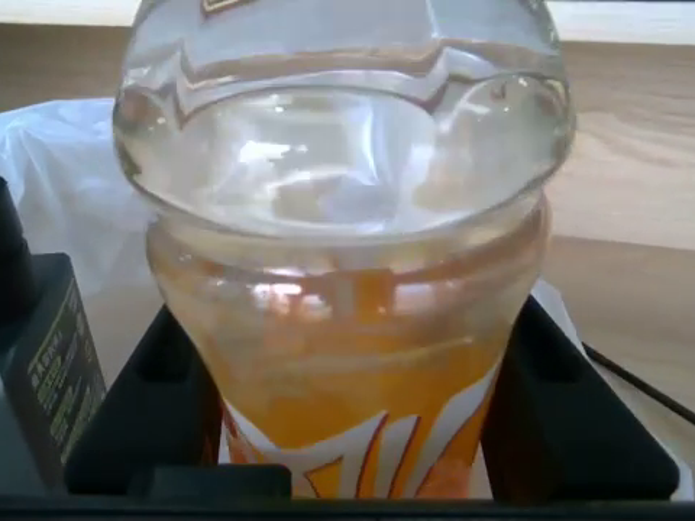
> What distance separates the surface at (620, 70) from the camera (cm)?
It's roughly 34.3cm from the lens.
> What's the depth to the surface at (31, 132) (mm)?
Roughly 170mm from the viewpoint.
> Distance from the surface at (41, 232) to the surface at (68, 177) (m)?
It comes to 0.025m.
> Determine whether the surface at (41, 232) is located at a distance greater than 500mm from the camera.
No.
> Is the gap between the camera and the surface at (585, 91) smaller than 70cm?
Yes.
